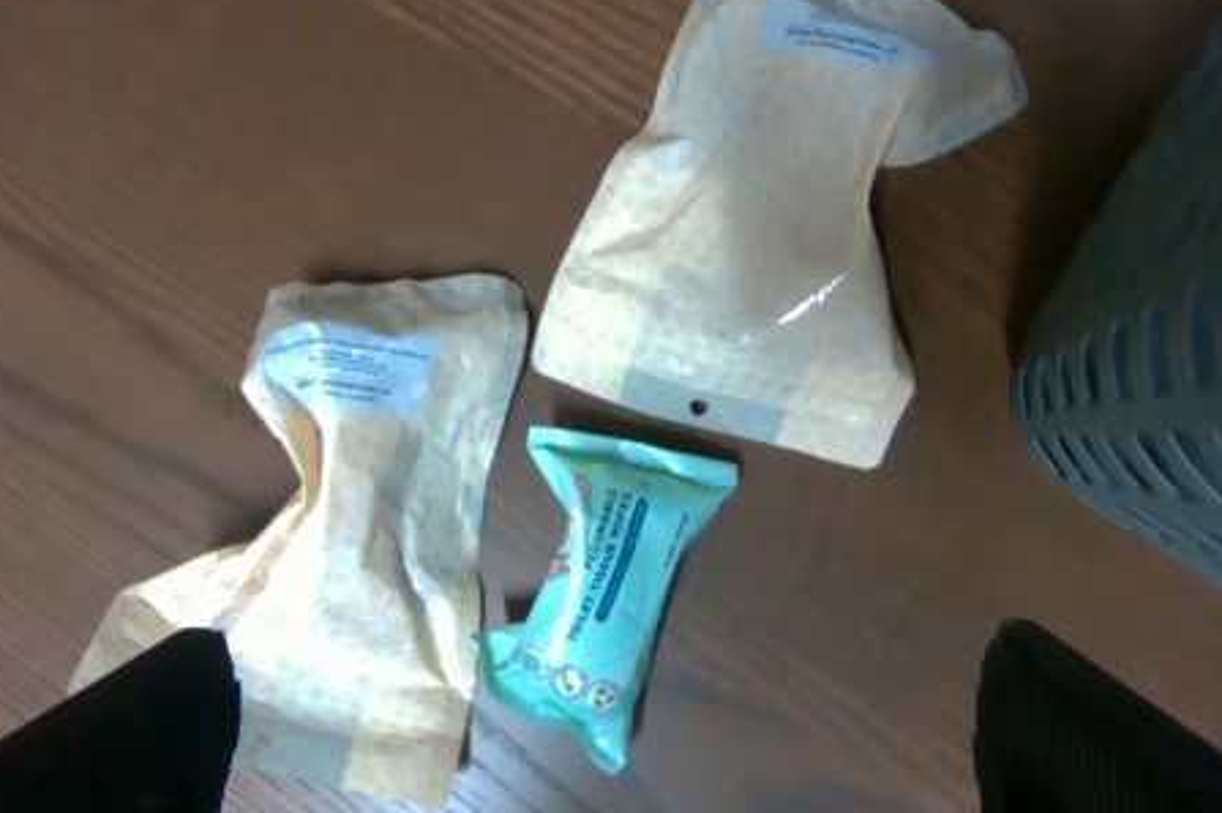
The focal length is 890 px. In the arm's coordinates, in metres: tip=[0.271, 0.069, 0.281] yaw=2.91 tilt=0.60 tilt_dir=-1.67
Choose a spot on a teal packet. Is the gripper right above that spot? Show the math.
Teal packet: pixel (642, 492)
Where the gripper would land: (611, 546)
Error right in the image ≈ 0.012 m
Error up in the image ≈ 0.020 m
Image right, in the arm's axes = (cos(yaw), sin(yaw)) = (cos(2.91), sin(2.91)) = (-0.973, 0.230)
Image up, in the arm's axes = (-sin(yaw), cos(yaw)) = (-0.230, -0.973)
Move = error right × image right + error up × image up = 0.012 × (-0.973, 0.230) + 0.020 × (-0.230, -0.973) = (-0.016, -0.017) m
New position = tip + move = (0.271, 0.069) + (-0.016, -0.017) = (0.255, 0.052) m
Distance to move = √((-0.016)² + (-0.017)²) = 0.023 m
Lined up (within 0.02 m)? 0.023 ≥ 0.02, so no
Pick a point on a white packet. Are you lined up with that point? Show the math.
White packet: pixel (716, 315)
Where the gripper would land: (611, 546)
Error right in the image ≈ 0.042 m
Error up in the image ≈ 0.092 m
Image right, in the arm's axes = (cos(yaw), sin(yaw)) = (cos(2.91), sin(2.91)) = (-0.973, 0.230)
Image up, in the arm's axes = (-sin(yaw), cos(yaw)) = (-0.230, -0.973)
Move = error right × image right + error up × image up = 0.042 × (-0.973, 0.230) + 0.092 × (-0.230, -0.973) = (-0.062, -0.080) m
New position = tip + move = (0.271, 0.069) + (-0.062, -0.080) = (0.209, -0.011) m
Distance to move = √((-0.062)² + (-0.080)²) = 0.101 m
Lined up (within 0.02 m)? 0.101 ≥ 0.02, so no
